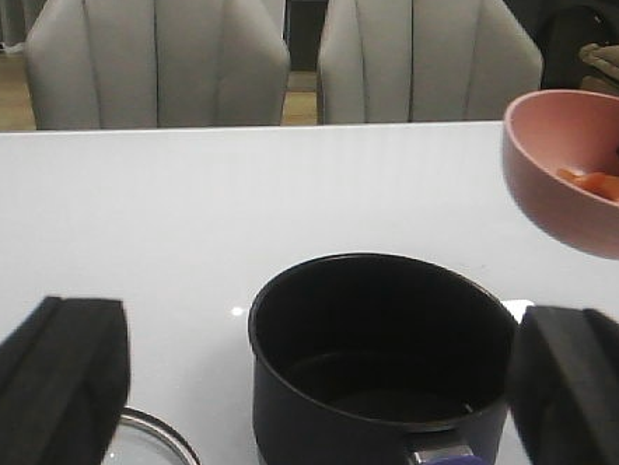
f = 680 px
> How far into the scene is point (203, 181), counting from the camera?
About 80.3cm.
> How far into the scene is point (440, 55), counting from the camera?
About 144.2cm.
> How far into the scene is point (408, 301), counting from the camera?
About 50.5cm.
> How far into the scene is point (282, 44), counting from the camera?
About 131.3cm.
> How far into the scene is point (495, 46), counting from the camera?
About 140.2cm.
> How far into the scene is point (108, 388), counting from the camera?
About 10.1cm.
